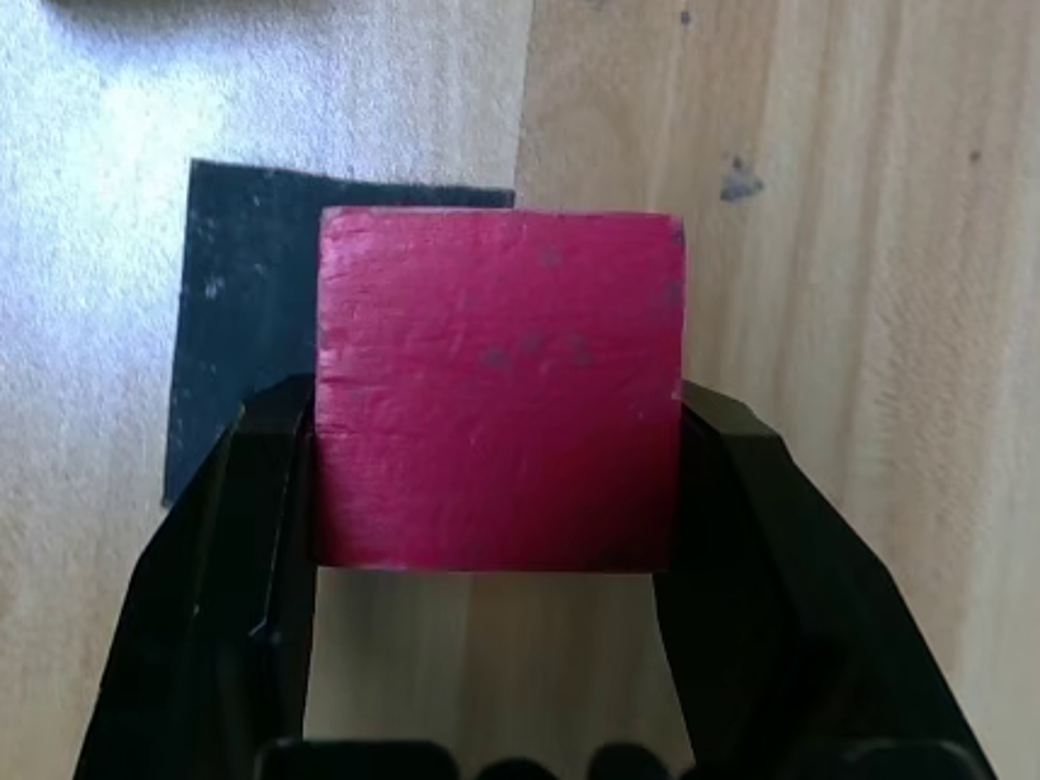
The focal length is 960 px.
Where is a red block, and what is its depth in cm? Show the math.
Pixel: (495, 386)
Edge pixels: (316, 385), (680, 396)
Size in the image = sqrt((680 - 316)^2 + (396 - 385)^2) = 364 px
Actual size ≈ 3.9 cm
Distance from the camera = focal length * actual size / size in the image = 960 * 3.9 / 364 = 10.3 cm
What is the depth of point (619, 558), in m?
0.104
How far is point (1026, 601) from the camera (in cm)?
15.3
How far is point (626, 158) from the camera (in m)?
0.148
